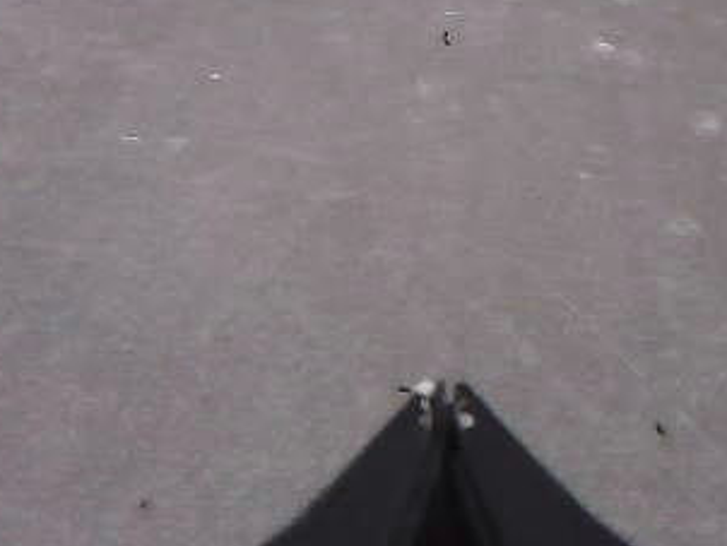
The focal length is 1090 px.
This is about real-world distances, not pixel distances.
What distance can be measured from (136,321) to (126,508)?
71mm

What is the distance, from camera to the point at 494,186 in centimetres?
40.3

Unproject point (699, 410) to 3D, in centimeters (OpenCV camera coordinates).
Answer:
(9.7, 4.0, 31.2)

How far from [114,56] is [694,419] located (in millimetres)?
286

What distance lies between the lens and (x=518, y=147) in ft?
1.40

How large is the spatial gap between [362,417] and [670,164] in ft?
0.63

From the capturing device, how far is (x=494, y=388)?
0.31 m

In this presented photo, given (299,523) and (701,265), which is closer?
(299,523)

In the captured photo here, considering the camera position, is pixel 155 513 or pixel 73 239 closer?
pixel 155 513

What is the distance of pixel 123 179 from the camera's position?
389mm

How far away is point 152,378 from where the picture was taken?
0.31 meters

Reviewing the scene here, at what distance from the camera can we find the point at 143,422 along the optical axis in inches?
11.66

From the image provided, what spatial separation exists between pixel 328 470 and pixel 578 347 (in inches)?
3.59

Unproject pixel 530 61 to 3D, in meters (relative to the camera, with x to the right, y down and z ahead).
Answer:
(0.077, -0.098, 0.494)

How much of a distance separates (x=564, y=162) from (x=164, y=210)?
0.504ft

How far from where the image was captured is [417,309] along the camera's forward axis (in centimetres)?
34.1

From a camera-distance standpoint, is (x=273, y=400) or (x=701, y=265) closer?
(x=273, y=400)

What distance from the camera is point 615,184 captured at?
0.41 metres

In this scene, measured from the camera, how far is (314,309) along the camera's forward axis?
33.8 cm

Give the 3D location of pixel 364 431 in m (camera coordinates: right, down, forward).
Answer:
(0.001, 0.042, 0.297)

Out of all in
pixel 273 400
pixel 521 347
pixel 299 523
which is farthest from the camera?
pixel 521 347

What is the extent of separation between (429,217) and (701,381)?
0.11m

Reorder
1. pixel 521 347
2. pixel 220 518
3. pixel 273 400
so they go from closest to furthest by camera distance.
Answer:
pixel 220 518, pixel 273 400, pixel 521 347
